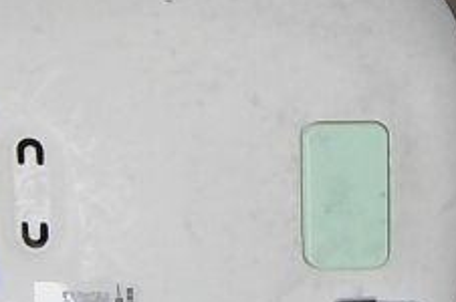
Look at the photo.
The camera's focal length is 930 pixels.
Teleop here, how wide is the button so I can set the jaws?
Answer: 2.6 cm
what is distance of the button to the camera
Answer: 27.0 cm
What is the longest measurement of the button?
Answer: 4.4 cm
